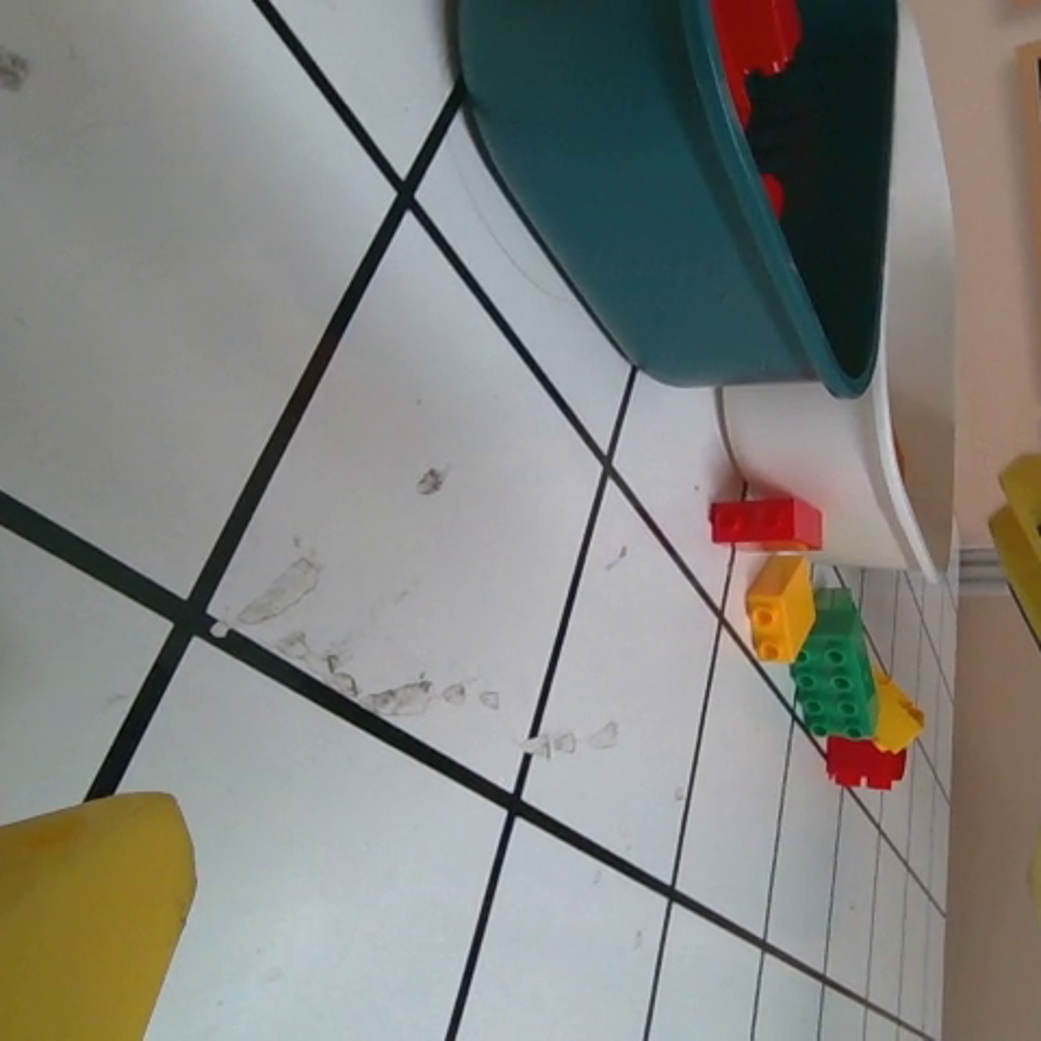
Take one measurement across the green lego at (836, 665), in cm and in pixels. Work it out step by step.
True size ≈ 3.5 cm
Endpoints: (791, 676), (867, 659)
Apparent size = √((867 − 791)² + (676 − 659)²) = 78 px
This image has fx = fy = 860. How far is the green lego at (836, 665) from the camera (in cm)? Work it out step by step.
Distance from the camera = focal length × true size / apparent size = 860 × 3.5 / 78 = 38.6 cm
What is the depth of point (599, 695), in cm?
24.4
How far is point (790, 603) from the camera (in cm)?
35.3
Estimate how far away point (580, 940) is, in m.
0.23
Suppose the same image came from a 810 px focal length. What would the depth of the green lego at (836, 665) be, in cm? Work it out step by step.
Distance from the camera = focal length × true size / apparent size = 810 × 3.5 / 78 = 36.3 cm
